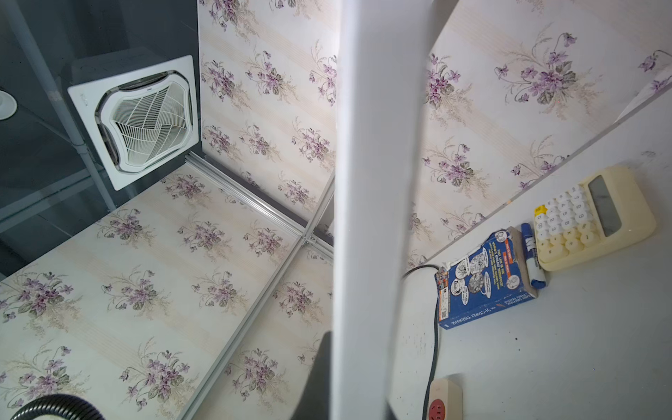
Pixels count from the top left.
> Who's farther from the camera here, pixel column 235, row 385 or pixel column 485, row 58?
pixel column 235, row 385
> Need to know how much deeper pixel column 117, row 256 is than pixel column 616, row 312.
~43.6 centimetres
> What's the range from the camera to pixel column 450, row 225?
~70.5 centimetres
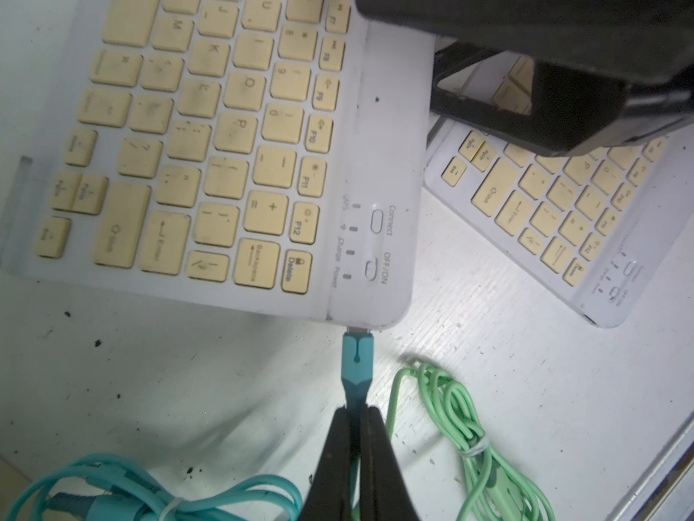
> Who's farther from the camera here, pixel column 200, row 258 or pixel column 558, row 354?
pixel column 558, row 354
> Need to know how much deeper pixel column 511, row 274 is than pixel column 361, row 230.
~6.2 centimetres
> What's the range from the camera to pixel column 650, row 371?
~16.9 centimetres
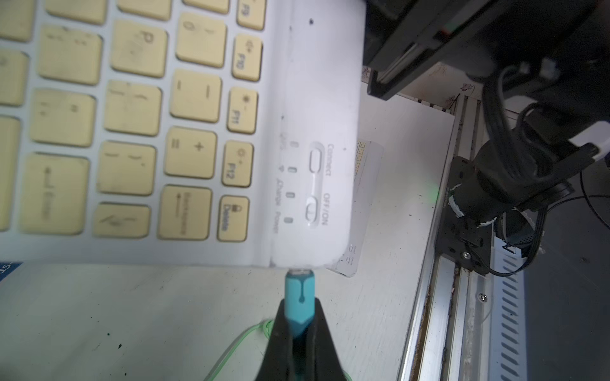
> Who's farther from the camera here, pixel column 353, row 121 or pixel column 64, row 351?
pixel column 64, row 351
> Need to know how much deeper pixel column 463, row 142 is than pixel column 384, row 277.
~14.2 centimetres
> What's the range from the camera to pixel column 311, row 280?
~8.0 centimetres
